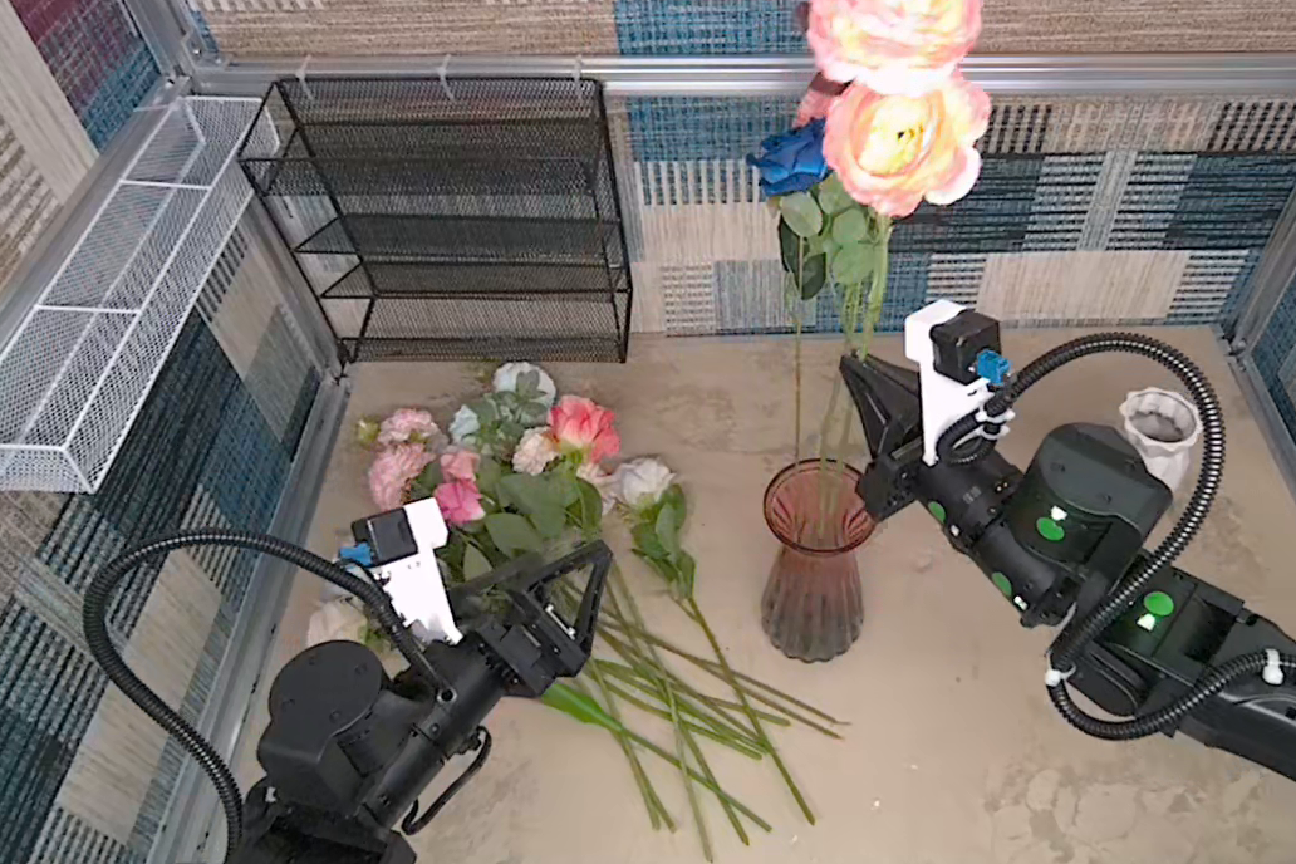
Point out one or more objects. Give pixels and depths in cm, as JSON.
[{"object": "black wire mesh shelf", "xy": [435, 220], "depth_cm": 112.7}, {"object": "white wire mesh tray", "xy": [141, 254], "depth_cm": 83.4}]
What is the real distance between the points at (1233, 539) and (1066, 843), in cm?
40.8
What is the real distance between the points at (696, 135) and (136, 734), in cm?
80.4
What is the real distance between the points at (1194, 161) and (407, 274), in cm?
94.8
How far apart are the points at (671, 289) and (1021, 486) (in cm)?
78.6
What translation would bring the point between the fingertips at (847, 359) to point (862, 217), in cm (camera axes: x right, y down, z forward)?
2.2, -12.0, 10.6
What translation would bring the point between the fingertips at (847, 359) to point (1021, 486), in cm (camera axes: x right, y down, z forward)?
8.0, 7.8, -13.8
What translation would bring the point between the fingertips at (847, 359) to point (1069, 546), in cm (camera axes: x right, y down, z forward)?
10.1, 10.9, -14.9
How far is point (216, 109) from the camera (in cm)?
96.1
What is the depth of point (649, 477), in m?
1.03
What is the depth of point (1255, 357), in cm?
127.7
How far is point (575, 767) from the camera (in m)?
0.88
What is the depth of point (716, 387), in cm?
119.2
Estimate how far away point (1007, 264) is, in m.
1.22
